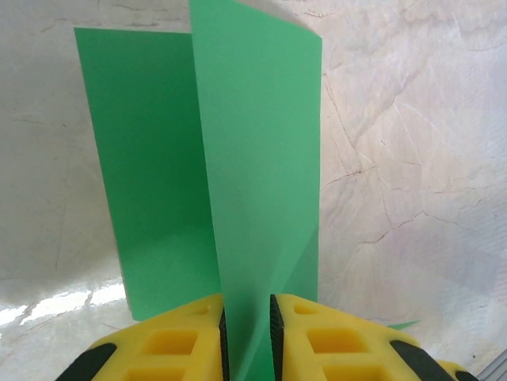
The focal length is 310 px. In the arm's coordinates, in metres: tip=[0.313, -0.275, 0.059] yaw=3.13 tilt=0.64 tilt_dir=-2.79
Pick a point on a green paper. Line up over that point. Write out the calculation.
Green paper: at (139, 73)
Going straight down, the gripper lands at: (196, 263)
Error right in the image ~ -0.016 m
Error up in the image ~ 0.070 m
Image right, in the arm's axes = (cos(yaw), sin(yaw)) = (cos(3.13), sin(3.13)) = (-1.000, 0.012)
Image up, in the arm's axes = (-sin(yaw), cos(yaw)) = (-0.012, -1.000)
Move = error right * image right + error up * image up = -0.016 * (-1.000, 0.012) + 0.070 * (-0.012, -1.000) = (0.015, -0.070) m
Target = tip + move = (0.313, -0.275) + (0.015, -0.070) = (0.328, -0.345) m
Distance to move = sqrt(0.015**2 + (-0.070)**2) = 0.072 m
Lined up before moving (within 0.02 m)? 0.072 >= 0.02, so no
